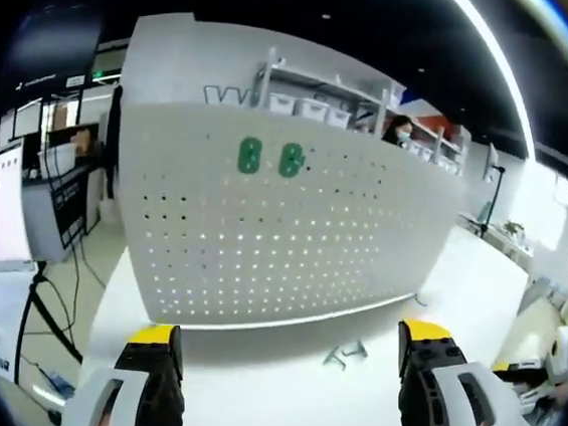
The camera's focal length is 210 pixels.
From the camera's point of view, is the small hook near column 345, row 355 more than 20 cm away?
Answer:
Yes.
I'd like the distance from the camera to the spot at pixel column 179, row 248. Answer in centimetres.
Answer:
Roughly 26.9 cm.
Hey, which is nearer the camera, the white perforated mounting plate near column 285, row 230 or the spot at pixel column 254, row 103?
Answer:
Pretty sure it's the white perforated mounting plate near column 285, row 230.
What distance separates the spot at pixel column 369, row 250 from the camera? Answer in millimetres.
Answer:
That's 377 mm.
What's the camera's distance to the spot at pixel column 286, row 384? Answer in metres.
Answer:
0.266 m.
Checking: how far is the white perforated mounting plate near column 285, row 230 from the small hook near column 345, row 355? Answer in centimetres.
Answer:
Close to 27.5 cm.
